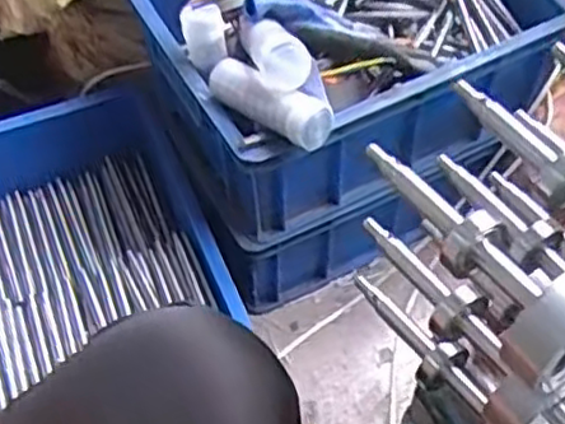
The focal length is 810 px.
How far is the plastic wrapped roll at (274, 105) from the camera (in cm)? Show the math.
Endpoints: (207, 79), (331, 130)
Actual span ≈ 12.2 cm
Apparent span = √((331 − 207)² + (130 − 79)²) = 134 px
Distance from the camera = focal length × actual span ÷ apparent span = 810 × 12.2 ÷ 134 = 73.7 cm
